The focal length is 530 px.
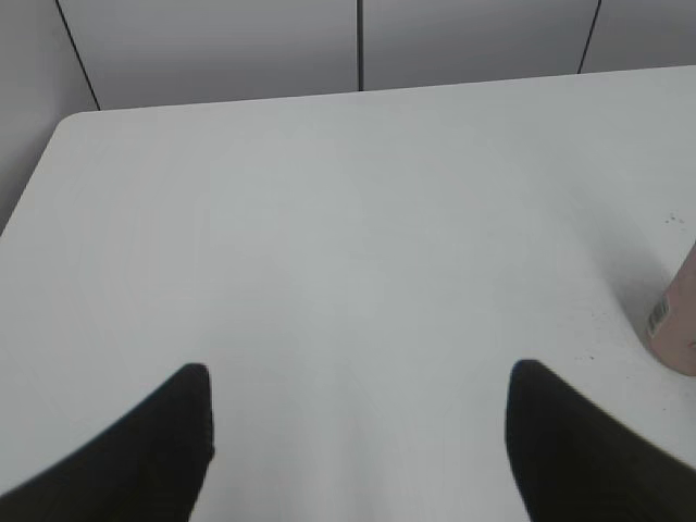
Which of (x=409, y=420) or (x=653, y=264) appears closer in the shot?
(x=409, y=420)

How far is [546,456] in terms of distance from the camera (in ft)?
0.32

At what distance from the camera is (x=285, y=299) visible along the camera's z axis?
416mm

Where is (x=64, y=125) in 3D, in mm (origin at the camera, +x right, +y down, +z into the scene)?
(-309, -128, 589)

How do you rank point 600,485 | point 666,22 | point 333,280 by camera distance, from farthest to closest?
point 666,22 > point 333,280 > point 600,485

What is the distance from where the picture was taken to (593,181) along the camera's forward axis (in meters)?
0.52

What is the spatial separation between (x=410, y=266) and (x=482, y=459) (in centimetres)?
16.1

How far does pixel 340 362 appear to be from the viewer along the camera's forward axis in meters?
0.38

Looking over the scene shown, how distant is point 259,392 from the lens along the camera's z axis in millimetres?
361

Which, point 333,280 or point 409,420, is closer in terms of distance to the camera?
point 409,420

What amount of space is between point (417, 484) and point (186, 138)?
0.42 meters

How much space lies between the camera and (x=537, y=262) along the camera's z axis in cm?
44.0

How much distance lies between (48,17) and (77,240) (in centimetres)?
29.3

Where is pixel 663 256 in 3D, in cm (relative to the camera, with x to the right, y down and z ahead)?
(25.9, 1.1, 44.3)

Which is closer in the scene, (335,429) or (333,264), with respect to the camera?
(335,429)

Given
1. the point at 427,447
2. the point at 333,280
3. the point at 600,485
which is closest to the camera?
the point at 600,485

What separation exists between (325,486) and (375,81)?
0.53 metres

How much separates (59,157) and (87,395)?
293 millimetres

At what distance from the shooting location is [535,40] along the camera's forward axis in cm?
69.4

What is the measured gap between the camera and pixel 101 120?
0.60 m

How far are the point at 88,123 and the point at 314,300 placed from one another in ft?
1.19

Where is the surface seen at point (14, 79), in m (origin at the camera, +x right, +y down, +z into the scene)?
(-0.332, -0.163, 0.538)

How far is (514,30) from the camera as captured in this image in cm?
68.3
